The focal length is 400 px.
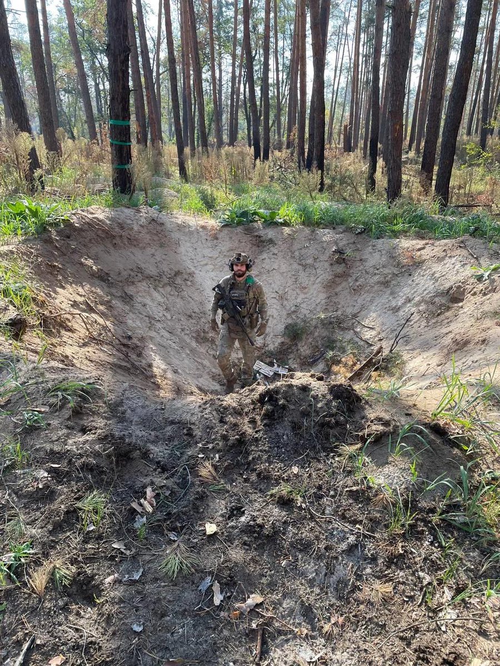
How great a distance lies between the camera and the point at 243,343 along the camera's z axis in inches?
229

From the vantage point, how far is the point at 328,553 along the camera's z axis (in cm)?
234

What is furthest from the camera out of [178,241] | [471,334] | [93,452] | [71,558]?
[178,241]

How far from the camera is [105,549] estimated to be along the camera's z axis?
7.50 ft

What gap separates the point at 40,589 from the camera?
2.02 metres

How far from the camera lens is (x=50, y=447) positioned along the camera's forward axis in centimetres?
267

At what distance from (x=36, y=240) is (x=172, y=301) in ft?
7.52

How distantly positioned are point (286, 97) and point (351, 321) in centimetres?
4220

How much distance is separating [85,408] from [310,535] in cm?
187

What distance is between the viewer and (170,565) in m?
2.25

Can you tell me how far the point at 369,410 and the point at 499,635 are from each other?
1512 millimetres

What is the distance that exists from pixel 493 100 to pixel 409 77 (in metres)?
10.4

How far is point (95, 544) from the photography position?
2295 mm

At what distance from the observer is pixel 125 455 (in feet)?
9.32

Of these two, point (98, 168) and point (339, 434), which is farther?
point (98, 168)

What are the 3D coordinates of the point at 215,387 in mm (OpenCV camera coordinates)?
(-495, 784, 5758)

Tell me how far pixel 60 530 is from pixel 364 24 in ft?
114

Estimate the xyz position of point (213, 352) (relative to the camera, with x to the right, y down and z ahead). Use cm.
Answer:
(-63, 34, 683)

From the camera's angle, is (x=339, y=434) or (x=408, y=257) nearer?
(x=339, y=434)

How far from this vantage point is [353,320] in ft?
20.9

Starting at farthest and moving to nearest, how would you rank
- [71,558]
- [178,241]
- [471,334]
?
[178,241]
[471,334]
[71,558]

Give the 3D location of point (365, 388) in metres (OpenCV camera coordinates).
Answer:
(1.06, 0.51, 3.64)

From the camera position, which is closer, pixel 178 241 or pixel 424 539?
pixel 424 539
